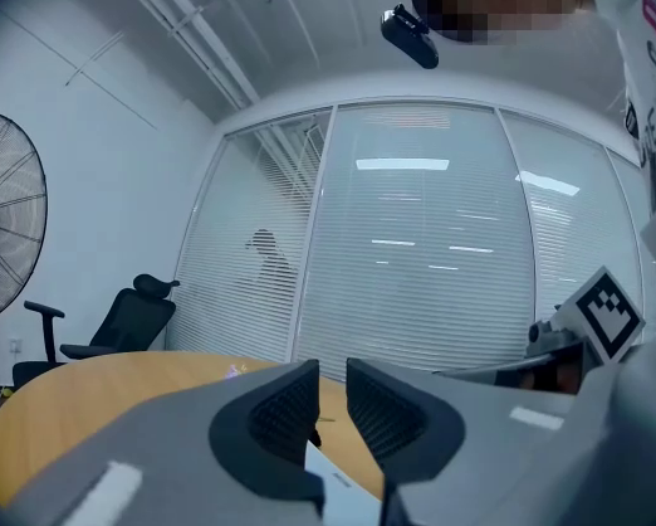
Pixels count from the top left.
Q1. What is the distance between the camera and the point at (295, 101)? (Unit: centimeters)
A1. The point at (295, 101) sits 129.0 centimeters from the camera.

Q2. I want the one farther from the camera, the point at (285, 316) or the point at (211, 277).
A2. Of the point at (285, 316) and the point at (211, 277), the more distant from the viewpoint is the point at (211, 277).

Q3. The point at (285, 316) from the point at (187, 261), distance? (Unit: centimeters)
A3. A straight line from the point at (285, 316) to the point at (187, 261) would be 94.9 centimeters long.

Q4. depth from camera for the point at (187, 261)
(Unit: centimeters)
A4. In camera coordinates, the point at (187, 261) has a depth of 123.4 centimeters.

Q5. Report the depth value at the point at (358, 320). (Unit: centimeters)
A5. By my estimate, the point at (358, 320) is 79.9 centimeters from the camera.

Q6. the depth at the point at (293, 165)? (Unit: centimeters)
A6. The camera is separated from the point at (293, 165) by 112.1 centimeters.

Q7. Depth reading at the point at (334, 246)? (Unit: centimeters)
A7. In camera coordinates, the point at (334, 246) has a depth of 91.3 centimeters.

